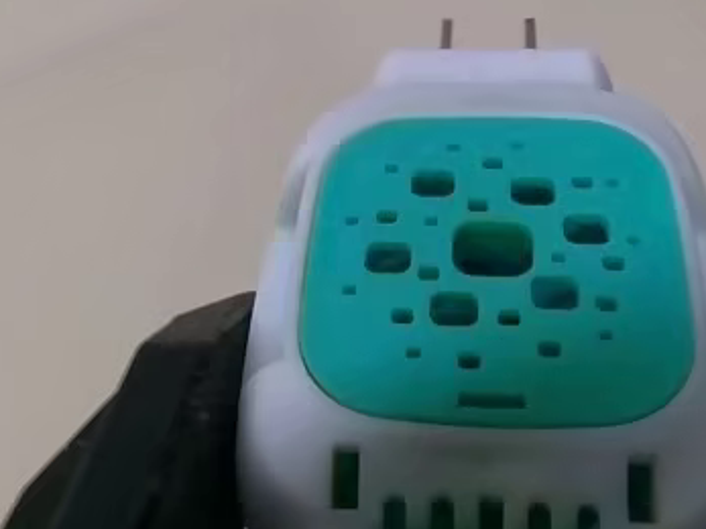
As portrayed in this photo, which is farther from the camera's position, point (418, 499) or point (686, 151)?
point (686, 151)

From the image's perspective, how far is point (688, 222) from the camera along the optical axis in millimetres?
82

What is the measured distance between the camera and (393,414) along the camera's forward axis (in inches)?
2.84

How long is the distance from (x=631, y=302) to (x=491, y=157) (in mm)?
23

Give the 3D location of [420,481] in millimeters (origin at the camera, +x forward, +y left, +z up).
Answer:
(71, -6, -19)

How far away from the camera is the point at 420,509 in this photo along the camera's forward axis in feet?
0.234

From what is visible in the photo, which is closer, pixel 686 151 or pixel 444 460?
pixel 444 460

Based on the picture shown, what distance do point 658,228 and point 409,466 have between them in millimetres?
36

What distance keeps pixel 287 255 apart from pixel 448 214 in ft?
0.058

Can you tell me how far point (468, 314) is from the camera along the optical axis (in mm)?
80

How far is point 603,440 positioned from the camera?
0.070 metres

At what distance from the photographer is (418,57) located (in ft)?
0.369

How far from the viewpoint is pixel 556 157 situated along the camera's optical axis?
0.088 m

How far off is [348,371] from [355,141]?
30 millimetres

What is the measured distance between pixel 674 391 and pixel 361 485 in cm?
2.9

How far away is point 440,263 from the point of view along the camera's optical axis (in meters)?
0.081

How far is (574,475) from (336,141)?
0.045 meters

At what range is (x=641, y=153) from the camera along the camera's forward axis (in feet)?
0.289

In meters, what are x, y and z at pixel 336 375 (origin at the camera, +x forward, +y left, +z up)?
(0.075, 0.001, -0.010)

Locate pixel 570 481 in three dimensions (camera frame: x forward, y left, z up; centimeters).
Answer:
(6.9, -1.9, -1.9)
